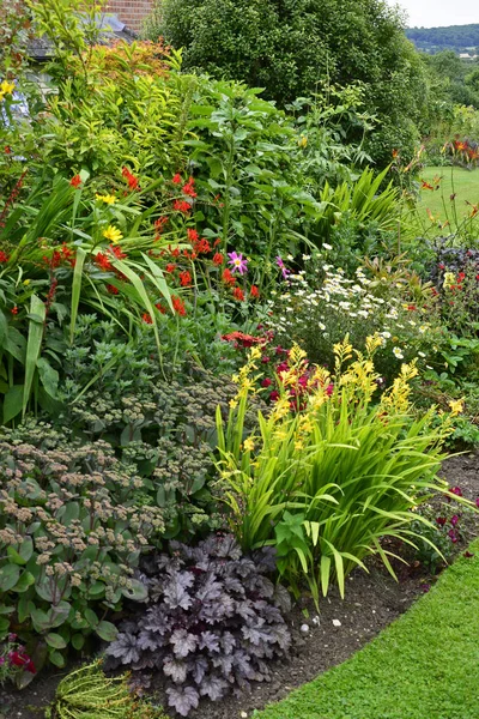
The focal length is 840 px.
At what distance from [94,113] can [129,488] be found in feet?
7.79

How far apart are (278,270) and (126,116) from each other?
1.33 m

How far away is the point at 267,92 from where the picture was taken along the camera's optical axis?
7.95 m

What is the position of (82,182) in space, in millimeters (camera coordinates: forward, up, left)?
(3693, 781, 696)

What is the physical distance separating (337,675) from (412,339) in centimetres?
233

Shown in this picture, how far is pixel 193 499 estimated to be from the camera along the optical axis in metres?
3.19

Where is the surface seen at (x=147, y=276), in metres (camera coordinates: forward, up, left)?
(3.63, 0.36, 0.40)

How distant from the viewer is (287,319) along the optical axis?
4777 millimetres

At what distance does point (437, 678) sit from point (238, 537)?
849 mm

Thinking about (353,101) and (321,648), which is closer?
(321,648)

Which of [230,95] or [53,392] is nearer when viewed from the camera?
[53,392]

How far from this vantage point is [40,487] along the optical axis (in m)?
2.82

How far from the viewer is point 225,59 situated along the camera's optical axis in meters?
7.80

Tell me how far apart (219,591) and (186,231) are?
2277 mm

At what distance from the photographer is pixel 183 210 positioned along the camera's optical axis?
411 cm

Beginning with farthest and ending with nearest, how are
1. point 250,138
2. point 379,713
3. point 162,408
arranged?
point 250,138 → point 162,408 → point 379,713

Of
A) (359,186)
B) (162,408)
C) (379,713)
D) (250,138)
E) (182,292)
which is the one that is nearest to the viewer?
(379,713)

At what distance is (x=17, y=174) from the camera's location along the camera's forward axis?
411 centimetres

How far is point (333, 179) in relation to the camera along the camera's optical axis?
269 inches

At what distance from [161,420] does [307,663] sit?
102cm

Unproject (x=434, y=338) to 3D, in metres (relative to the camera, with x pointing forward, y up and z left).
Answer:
(4.95, 0.12, -1.15)

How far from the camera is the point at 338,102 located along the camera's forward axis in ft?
26.4

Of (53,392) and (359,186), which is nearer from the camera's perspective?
(53,392)
